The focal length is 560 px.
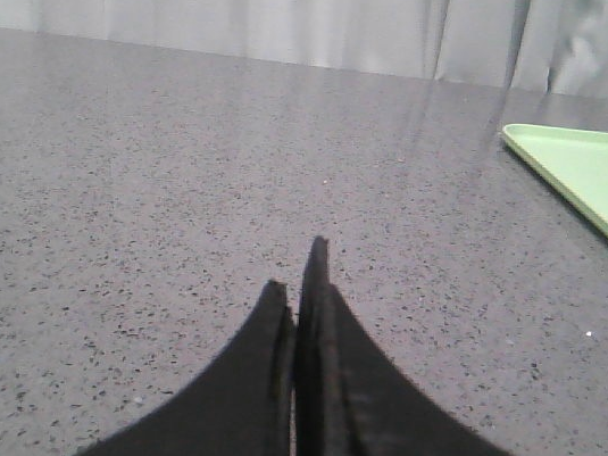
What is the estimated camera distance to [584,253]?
0.346 metres

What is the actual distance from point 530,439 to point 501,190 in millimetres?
247

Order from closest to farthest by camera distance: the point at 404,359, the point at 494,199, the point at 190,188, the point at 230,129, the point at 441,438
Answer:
the point at 441,438 < the point at 404,359 < the point at 190,188 < the point at 494,199 < the point at 230,129

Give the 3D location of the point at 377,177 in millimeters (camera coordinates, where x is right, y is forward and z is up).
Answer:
(55, 416, 38)

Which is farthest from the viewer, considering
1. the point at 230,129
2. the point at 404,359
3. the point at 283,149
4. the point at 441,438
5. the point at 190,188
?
the point at 230,129

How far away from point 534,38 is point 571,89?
3.89 inches

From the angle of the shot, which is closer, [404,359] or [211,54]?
[404,359]

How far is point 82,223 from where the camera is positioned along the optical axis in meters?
0.306

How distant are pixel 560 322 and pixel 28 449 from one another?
0.766 ft

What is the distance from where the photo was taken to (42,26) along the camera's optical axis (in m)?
0.717

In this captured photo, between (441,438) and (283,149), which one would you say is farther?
(283,149)

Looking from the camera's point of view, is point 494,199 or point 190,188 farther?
point 494,199

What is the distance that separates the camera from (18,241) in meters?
0.283

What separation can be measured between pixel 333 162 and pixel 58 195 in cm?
19.9

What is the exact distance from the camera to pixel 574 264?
33.1cm

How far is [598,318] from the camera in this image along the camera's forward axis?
28.3 centimetres

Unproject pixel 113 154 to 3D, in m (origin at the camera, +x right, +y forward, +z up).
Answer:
(-0.135, 0.395, 0.053)

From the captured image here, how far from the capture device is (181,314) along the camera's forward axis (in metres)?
0.247

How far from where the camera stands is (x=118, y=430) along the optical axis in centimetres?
18.8

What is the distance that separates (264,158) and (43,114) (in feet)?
0.613

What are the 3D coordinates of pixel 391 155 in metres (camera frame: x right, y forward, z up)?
(0.073, 0.463, 0.061)

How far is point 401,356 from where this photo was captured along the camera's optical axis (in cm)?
24.0

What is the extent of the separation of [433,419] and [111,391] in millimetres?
164
